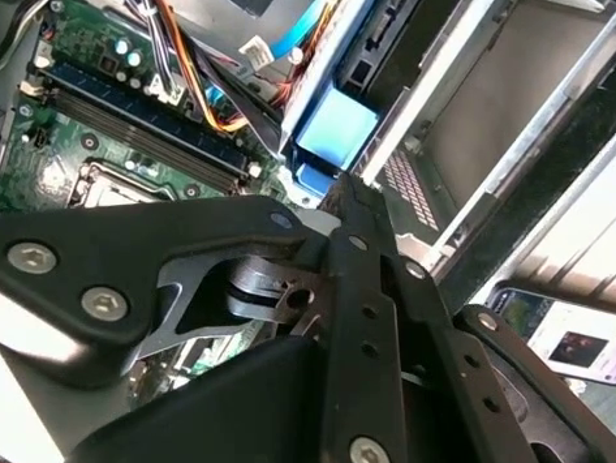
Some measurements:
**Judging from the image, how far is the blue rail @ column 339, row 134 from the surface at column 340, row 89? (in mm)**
Just about 17 millimeters.

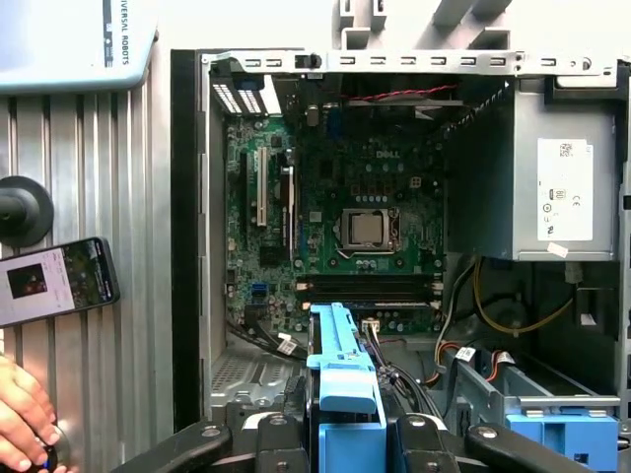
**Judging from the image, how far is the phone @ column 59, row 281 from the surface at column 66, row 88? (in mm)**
Just about 216 millimeters.

